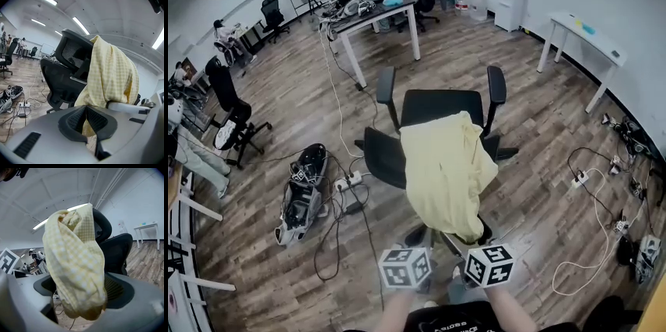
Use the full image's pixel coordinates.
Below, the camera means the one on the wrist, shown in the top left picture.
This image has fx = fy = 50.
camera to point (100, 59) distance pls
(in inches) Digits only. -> 2.9
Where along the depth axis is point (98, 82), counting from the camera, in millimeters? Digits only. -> 97
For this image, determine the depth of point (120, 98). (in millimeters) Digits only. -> 79
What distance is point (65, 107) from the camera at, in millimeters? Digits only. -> 505
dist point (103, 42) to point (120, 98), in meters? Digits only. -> 0.122
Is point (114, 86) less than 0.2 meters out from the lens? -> yes
